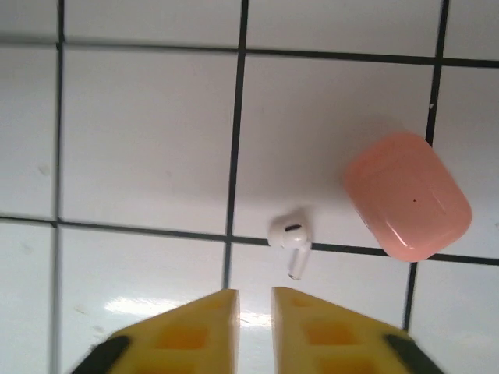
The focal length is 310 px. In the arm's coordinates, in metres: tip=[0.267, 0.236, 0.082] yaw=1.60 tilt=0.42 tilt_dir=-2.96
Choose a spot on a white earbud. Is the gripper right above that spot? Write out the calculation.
White earbud: pixel (291, 236)
Going straight down, the gripper lands at: (264, 247)
Gap right in the picture ≈ 0.014 m
Gap up in the picture ≈ 0.007 m
Picture right, in the arm's axes = (cos(yaw), sin(yaw)) = (cos(1.60), sin(1.60)) = (-0.029, 1.000)
Picture up, in the arm's axes = (-sin(yaw), cos(yaw)) = (-1.000, -0.029)
Move = gap right × picture right + gap up × picture up = 0.014 × (-0.029, 1.000) + 0.007 × (-1.000, -0.029) = (-0.007, 0.014) m
Goal = tip + move = (0.267, 0.236) + (-0.007, 0.014) = (0.260, 0.250) m
Length of the move = √((-0.007)² + 0.014²) = 0.016 m
Lined up (within 0.02 m)? 0.016 < 0.02, so yes
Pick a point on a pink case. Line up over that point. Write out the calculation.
Pink case: pixel (407, 195)
Going straight down, the gripper lands at: (264, 247)
Gap right in the picture ≈ 0.067 m
Gap up in the picture ≈ 0.029 m
Picture right, in the arm's axes = (cos(yaw), sin(yaw)) = (cos(1.60), sin(1.60)) = (-0.029, 1.000)
Picture up, in the arm's axes = (-sin(yaw), cos(yaw)) = (-1.000, -0.029)
Move = gap right × picture right + gap up × picture up = 0.067 × (-0.029, 1.000) + 0.029 × (-1.000, -0.029) = (-0.031, 0.066) m
Goal = tip + move = (0.267, 0.236) + (-0.031, 0.066) = (0.236, 0.302) m
Length of the move = √((-0.031)² + 0.066²) = 0.073 m
Lined up before the move (within 0.02 m)? 0.073 ≥ 0.02, so no
